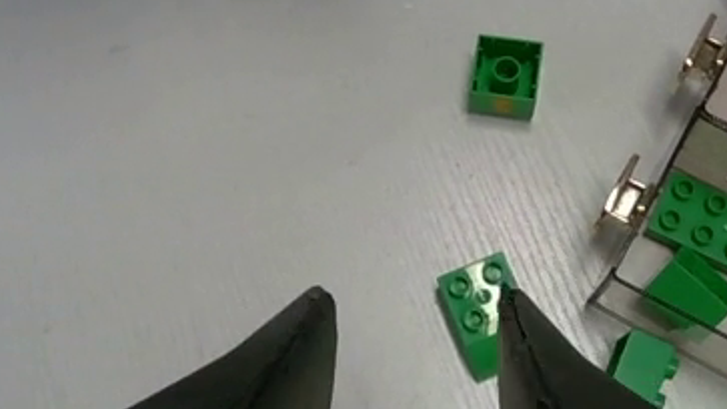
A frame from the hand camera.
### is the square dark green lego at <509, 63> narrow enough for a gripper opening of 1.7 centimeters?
No.

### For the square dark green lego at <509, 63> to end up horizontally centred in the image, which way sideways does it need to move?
Left.

